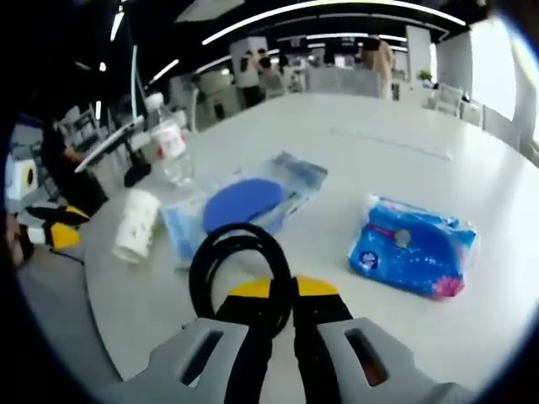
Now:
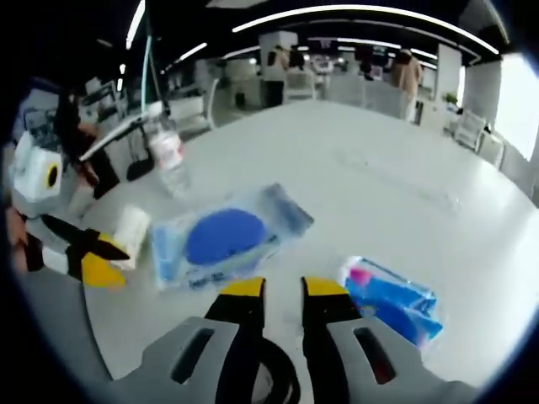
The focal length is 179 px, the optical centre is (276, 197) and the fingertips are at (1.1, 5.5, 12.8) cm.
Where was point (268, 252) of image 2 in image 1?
[291, 206]
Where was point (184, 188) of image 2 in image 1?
[189, 176]
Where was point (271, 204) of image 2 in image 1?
[282, 168]
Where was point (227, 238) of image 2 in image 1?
[246, 204]
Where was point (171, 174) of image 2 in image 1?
[175, 164]
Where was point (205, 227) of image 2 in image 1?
[219, 201]
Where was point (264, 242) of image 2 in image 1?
[285, 199]
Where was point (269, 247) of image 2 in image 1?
[292, 202]
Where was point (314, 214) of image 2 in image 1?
[326, 167]
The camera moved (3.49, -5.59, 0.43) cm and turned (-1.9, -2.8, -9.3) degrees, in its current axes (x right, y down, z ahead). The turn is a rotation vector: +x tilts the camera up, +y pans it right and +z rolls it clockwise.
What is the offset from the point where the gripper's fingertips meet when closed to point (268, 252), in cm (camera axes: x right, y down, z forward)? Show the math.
In image 1: (291, 206)
Lens distortion: small
With the camera's turn undone = (291, 206) rotated by (1.9, 2.8, 9.3) degrees = (299, 203)
Disparity in y = 203 - 252 = -49 px
Pixels from centre = 203 - 197 = 6 px
Depth = (focal length × move down - pixels from centre × move ahead) / disparity = (179 × (-5.59) - 6 × 0.43) / (-49) = (-1000.61 - 2.58) / (-49) = -1003.19 / (-49) = 20.5 cm
Right of the camera ≈ -1.0 cm
Down from the camera ≈ 6.4 cm
From the fingertips = (right, down, depth) - fingertips = (-1.0, 6.4, 20.5) - (1.1, 5.5, 12.8) = (-2.1, 0.9, 7.7) cm
Between the fingers? no
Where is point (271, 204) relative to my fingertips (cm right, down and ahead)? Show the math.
In image 1: (282, 168)
Lens distortion: small
With the camera's turn undone = (282, 168) rotated by (1.9, 2.8, 9.3) degrees = (296, 164)
Disparity in y = 164 - 204 = -40 px
Pixels from centre = 164 - 197 = -33 px
Depth = (focal length × move down - pixels from centre × move ahead) / disparity = (179 × (-5.59) - (-33) × 0.43) / (-40) = (-1000.61 - (-14.19)) / (-40) = -986.42 / (-40) = 24.7 cm
Right of the camera ≈ -0.7 cm
Down from the camera ≈ 0.8 cm
From the fingertips = (right, down, depth) - fingertips = (-0.7, 0.8, 24.7) - (1.1, 5.5, 12.8) = (-1.8, -4.7, 11.9) cm
Between the fingers? no
